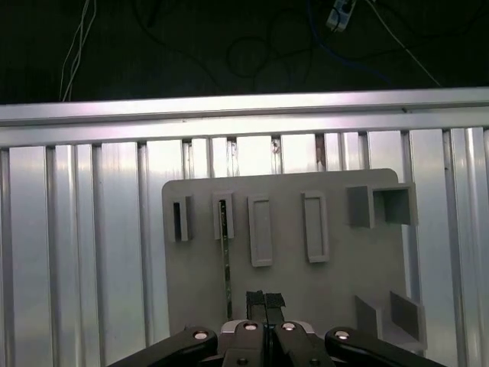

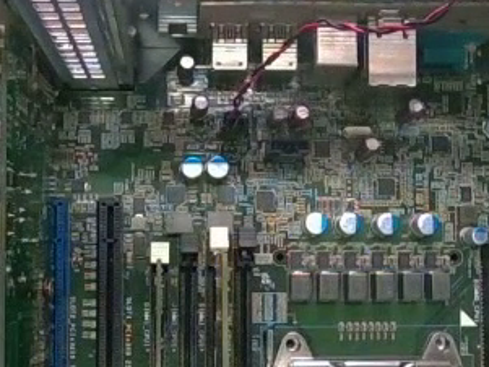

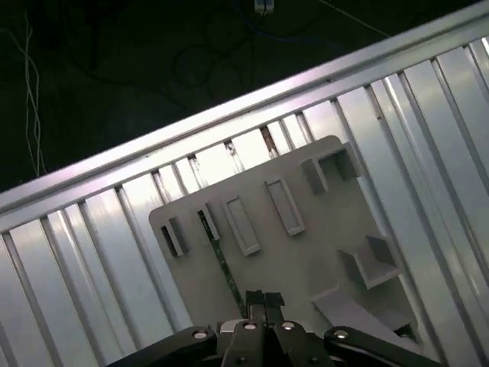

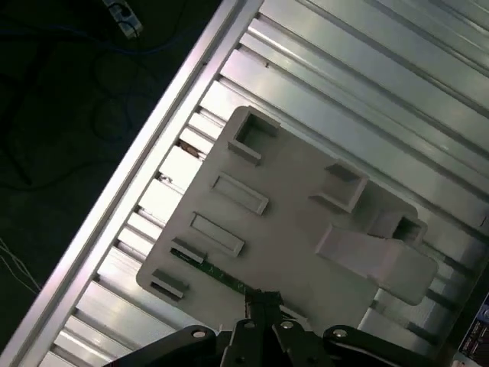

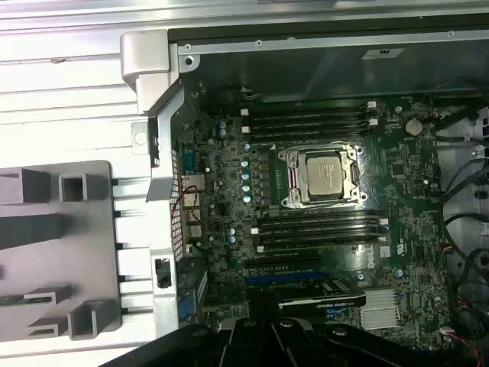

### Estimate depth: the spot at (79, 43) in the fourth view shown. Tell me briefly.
About 1135 mm.

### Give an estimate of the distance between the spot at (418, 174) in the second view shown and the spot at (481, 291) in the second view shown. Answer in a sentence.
I'd say 50 mm.

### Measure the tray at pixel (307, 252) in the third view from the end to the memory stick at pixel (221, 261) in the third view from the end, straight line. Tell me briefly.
About 85 mm, straight-line.

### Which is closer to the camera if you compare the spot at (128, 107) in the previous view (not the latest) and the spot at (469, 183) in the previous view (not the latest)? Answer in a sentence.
The spot at (469, 183) in the previous view (not the latest) is nearer the lens.

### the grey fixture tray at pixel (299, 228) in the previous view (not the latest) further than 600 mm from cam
No

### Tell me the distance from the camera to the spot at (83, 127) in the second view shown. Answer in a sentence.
The spot at (83, 127) in the second view shown sits about 240 mm away.

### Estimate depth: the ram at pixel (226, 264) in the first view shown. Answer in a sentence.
The camera is 255 mm from the ram at pixel (226, 264) in the first view shown.

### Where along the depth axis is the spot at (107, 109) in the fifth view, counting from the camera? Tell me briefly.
Maybe 376 mm.

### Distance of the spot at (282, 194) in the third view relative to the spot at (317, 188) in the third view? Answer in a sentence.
It's about 33 mm.

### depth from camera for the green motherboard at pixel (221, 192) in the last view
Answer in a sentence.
That's 356 mm.

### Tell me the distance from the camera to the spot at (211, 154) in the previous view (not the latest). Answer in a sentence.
I'd estimate 303 mm.

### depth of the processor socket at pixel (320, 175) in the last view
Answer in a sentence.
It's about 352 mm away.

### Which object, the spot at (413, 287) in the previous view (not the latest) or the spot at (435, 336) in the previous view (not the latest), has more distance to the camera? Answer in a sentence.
That's the spot at (435, 336) in the previous view (not the latest).

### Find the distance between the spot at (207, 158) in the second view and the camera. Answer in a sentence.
The depth is 240 mm.

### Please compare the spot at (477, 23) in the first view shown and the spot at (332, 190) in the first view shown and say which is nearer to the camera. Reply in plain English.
The spot at (332, 190) in the first view shown, I think.

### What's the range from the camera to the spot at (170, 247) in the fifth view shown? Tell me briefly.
Depth: 204 mm.

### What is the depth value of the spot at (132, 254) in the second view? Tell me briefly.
Roughly 235 mm.

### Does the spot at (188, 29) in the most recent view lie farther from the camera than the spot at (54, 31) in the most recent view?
No

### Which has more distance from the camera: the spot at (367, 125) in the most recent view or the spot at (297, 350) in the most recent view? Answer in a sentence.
The spot at (367, 125) in the most recent view lies farther out.

